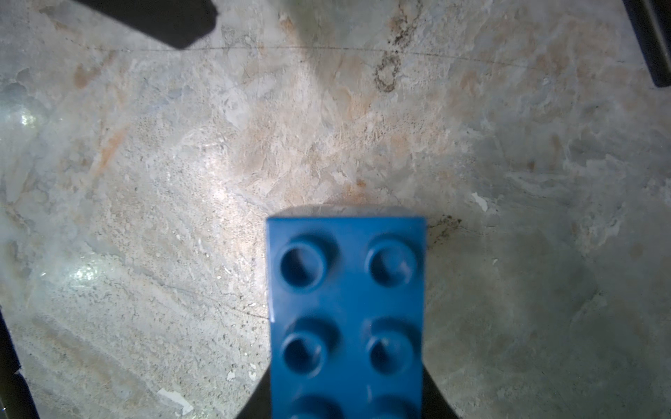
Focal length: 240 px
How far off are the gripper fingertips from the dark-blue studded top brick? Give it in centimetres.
4.2 centimetres.
